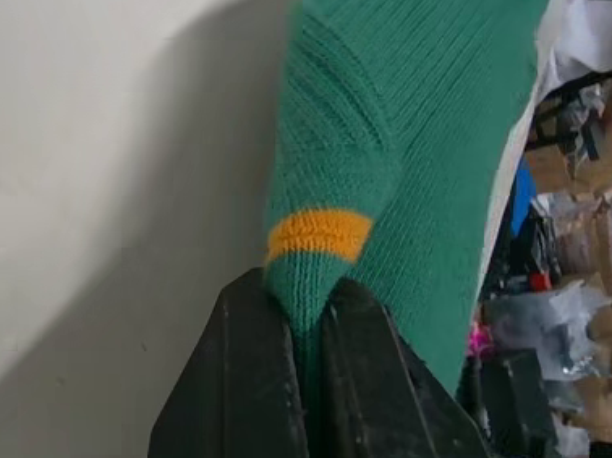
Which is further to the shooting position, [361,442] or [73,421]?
[73,421]

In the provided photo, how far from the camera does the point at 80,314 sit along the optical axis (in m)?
0.087

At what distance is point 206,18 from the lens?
0.119 m

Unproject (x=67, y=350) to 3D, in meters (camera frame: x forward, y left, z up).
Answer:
(0.085, 0.033, -0.017)

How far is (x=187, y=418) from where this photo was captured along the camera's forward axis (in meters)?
0.063

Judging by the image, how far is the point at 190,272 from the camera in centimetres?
10.4

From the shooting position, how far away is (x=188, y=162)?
0.108 meters

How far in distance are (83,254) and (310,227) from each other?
33 mm

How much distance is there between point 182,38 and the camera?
113mm

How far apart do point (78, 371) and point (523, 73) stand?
163 mm

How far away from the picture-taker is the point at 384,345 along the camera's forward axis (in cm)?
7.1

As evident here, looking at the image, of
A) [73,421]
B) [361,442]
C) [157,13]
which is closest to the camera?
[361,442]

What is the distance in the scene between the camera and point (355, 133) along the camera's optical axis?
10.1 centimetres

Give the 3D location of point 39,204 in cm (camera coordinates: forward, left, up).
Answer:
(8.5, 3.7, 0.3)

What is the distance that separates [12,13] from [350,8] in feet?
0.222

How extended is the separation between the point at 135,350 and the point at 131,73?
1.77 inches

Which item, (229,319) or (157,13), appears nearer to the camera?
(229,319)

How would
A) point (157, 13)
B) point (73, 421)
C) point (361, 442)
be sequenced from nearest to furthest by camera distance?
point (361, 442) < point (73, 421) < point (157, 13)

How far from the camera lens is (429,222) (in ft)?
0.436

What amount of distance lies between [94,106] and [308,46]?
0.038 m

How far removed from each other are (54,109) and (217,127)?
0.106ft

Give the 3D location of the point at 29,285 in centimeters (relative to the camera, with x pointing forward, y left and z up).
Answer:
(8.2, 3.7, -0.8)
